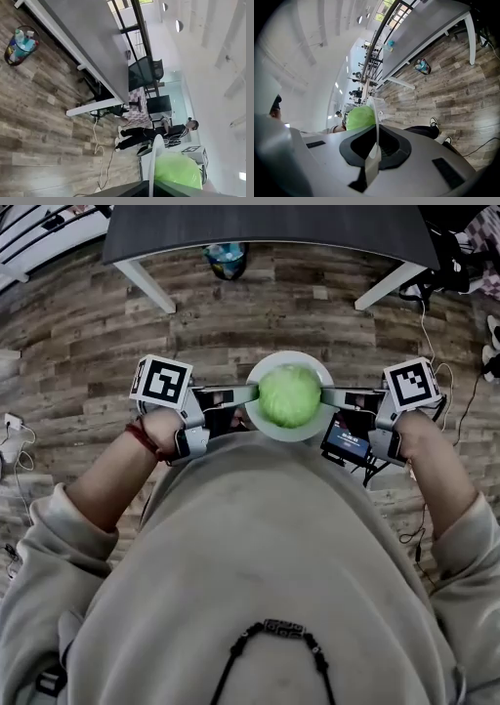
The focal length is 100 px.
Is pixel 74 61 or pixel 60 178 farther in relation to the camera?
pixel 74 61

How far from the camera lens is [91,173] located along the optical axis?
45.52 inches

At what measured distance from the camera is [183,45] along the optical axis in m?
4.281

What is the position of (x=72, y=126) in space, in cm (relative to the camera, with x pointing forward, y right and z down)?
(118.6, -59.3, 28.4)

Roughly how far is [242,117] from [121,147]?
339.9cm

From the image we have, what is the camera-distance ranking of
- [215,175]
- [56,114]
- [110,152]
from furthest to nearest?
[215,175]
[110,152]
[56,114]

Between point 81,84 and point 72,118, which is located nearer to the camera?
point 72,118

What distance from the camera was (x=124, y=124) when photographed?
252.5 cm

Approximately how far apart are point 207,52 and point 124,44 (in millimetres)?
4098

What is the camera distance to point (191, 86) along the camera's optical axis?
3.665 metres

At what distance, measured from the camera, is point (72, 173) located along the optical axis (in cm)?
93.9

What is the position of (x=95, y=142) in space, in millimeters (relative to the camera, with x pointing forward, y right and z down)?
(1444, -422, 606)

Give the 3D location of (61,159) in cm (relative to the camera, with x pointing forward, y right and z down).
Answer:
(91.0, -64.3, 54.0)

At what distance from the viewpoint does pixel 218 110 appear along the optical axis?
9.157 feet

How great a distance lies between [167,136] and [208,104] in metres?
2.863

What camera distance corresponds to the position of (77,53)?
51.3 centimetres

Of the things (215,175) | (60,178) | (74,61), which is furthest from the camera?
(215,175)

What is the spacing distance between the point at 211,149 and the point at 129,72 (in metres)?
3.768

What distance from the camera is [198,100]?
3.381 m

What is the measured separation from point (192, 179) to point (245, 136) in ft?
12.353

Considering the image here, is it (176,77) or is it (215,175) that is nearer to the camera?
(215,175)

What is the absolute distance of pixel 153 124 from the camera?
205.0cm

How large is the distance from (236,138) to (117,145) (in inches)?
148.11
